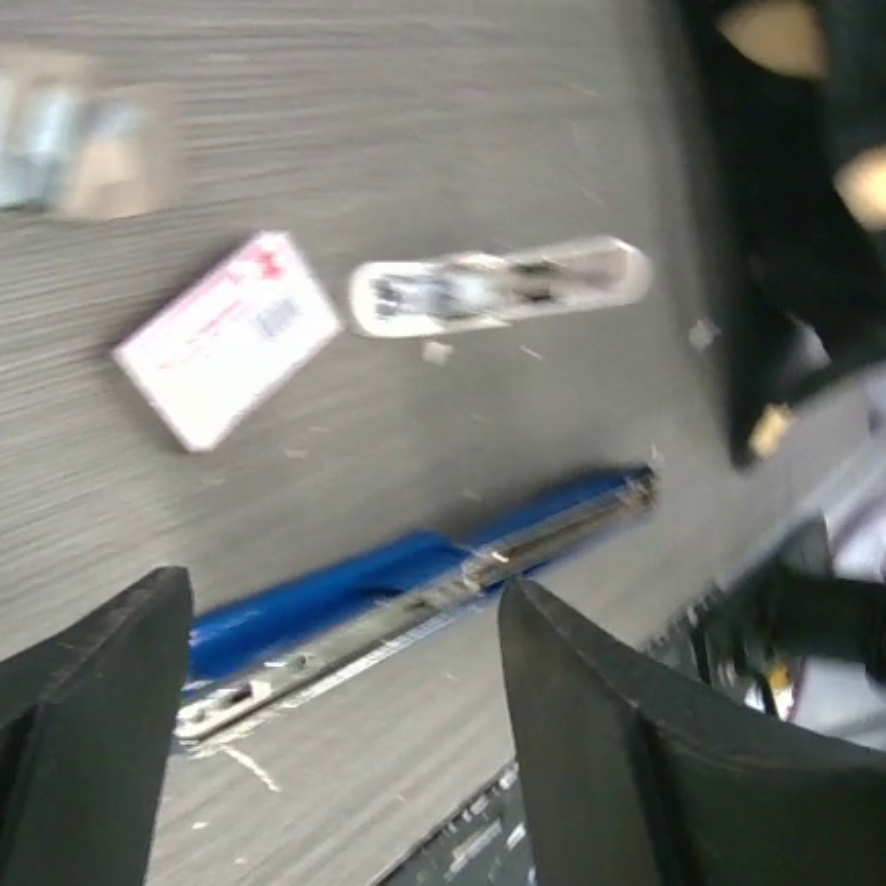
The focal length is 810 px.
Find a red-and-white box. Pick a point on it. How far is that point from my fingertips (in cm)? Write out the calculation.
Where the fingertips would meet: at (341, 587), depth ≈ 14.9 cm
Red-and-white box: at (259, 316), depth ≈ 25.0 cm
Ahead = object depth - fingertip depth = 25.0 - 14.9 = 10.1 cm
Right of the fingertips ≈ -2.7 cm
Down from the fingertips ≈ -7.3 cm
Total distance = √(ahead² + right² + down²) = √(10.1² + (-2.7)² + (-7.3)²) = 12.8 cm
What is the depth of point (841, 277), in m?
0.440
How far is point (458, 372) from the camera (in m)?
0.338
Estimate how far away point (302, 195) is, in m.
0.281
